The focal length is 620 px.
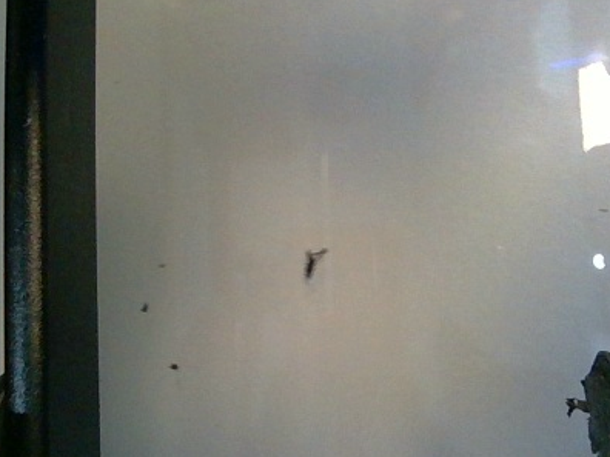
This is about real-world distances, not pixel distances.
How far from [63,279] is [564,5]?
0.710 ft

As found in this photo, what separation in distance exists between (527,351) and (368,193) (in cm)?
8.3

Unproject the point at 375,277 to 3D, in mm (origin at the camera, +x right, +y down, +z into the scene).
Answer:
(27, 19, 243)

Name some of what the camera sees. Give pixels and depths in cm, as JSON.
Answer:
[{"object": "handle", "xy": [26, 230], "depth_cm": 8.1}]

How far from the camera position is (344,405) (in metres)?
0.242

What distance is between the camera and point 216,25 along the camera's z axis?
0.273 meters

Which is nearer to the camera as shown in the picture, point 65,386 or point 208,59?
point 65,386

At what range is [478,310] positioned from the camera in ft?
0.760

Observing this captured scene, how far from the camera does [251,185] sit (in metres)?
0.261

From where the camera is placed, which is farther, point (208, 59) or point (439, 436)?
point (208, 59)

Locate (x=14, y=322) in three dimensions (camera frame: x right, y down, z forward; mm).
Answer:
(-39, 13, 80)

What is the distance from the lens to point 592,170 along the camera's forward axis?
0.738ft

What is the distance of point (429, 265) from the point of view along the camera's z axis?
238 millimetres

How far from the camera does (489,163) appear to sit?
0.772 ft

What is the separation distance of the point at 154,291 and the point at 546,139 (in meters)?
0.171

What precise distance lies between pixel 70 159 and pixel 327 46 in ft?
0.607

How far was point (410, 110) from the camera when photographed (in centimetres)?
24.6
